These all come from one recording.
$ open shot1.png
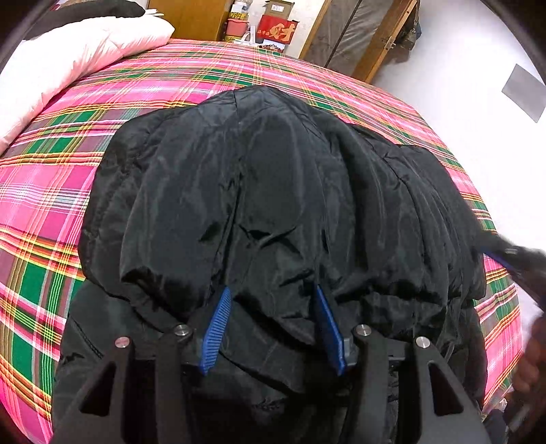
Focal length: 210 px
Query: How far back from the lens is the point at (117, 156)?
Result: About 4.8 in.
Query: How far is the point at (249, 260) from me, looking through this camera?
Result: About 4.3 in.
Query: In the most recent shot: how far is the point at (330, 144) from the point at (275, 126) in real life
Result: About 1.8 in.
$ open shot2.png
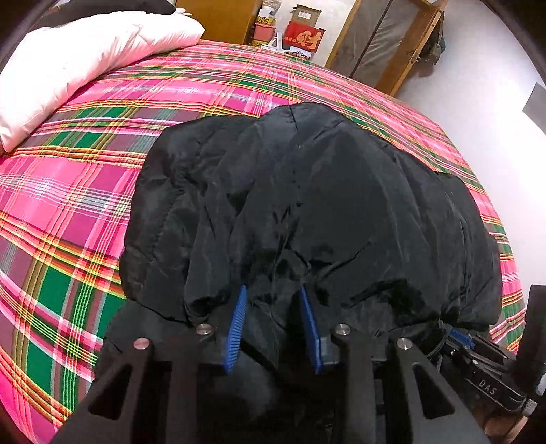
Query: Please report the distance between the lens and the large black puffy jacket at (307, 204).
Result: About 5.0 in.
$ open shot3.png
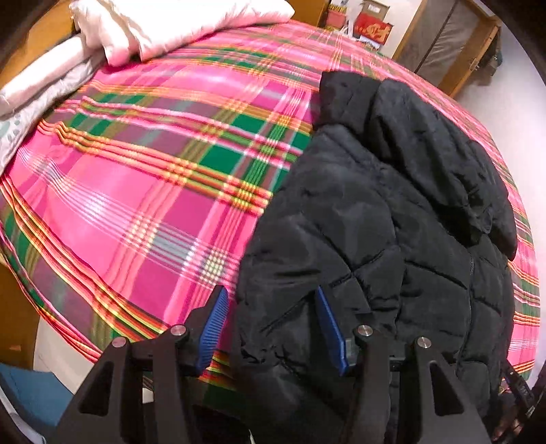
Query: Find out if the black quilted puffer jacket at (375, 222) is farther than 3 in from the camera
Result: Yep.
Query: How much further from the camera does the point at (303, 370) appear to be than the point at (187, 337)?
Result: About 1.0 in.
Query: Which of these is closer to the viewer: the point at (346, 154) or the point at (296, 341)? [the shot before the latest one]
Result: The point at (296, 341).
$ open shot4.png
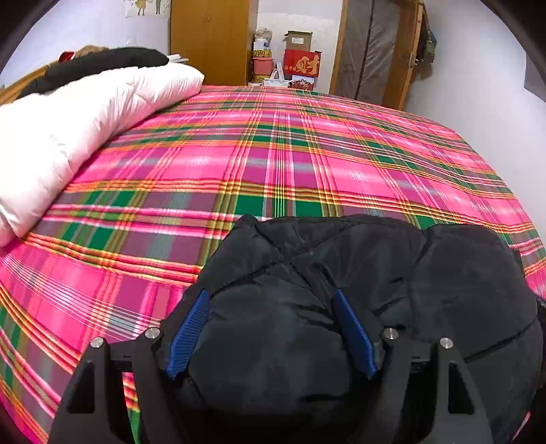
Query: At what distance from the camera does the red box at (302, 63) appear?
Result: About 65.7 in.
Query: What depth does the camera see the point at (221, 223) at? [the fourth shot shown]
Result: About 9.3 in.
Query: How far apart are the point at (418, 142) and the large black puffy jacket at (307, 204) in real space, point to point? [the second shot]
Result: About 26.5 in.
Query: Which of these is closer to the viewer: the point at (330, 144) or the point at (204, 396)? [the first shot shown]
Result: The point at (204, 396).
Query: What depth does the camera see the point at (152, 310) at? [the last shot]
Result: About 6.5 in.
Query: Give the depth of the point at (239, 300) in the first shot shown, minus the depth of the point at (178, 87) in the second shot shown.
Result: -7.5 in.
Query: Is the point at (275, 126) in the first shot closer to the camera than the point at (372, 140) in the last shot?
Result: Yep.
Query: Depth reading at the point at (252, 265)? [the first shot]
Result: About 4.3 in.
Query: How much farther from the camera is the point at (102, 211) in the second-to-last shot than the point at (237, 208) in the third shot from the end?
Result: 1.2 in.
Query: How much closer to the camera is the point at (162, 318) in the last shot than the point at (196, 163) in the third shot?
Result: 1.1 in.
